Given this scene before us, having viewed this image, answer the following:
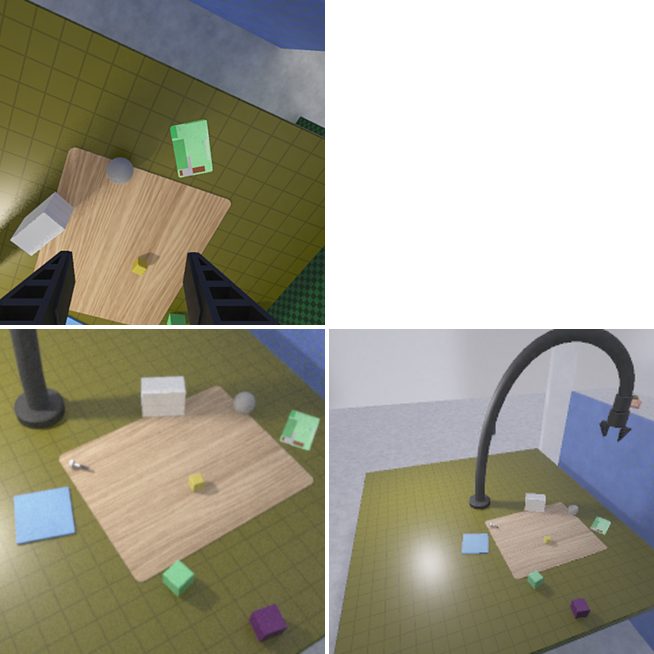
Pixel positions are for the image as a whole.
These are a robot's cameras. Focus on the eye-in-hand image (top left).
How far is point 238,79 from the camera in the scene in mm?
1010

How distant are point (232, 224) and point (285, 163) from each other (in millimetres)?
134

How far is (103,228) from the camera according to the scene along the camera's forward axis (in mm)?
472

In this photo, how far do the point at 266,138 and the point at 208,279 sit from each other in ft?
1.175

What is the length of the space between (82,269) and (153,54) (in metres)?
0.737

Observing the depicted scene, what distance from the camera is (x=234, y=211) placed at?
477 mm

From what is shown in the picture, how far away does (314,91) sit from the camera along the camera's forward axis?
41.27 inches

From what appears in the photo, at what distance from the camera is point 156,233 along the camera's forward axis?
483 mm

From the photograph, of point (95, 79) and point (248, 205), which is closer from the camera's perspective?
point (95, 79)

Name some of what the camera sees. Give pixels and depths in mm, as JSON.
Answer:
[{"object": "card", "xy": [192, 148], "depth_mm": 423}, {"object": "ball", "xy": [119, 171], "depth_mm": 388}, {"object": "block", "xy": [42, 224], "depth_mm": 391}, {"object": "cube", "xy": [176, 324], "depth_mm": 549}]

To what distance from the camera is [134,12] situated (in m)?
0.898

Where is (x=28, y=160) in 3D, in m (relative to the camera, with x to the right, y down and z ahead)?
(-0.207, -0.003, 0.414)

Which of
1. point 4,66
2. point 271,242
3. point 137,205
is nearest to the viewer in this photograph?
point 4,66

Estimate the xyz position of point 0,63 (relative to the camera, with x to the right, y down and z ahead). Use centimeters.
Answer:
(-21.5, -13.2, 35.6)

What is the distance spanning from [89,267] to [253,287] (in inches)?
12.73

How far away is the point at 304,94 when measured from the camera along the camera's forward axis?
105.0cm

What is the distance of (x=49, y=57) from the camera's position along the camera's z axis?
35.8 cm

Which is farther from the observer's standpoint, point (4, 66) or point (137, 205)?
point (137, 205)
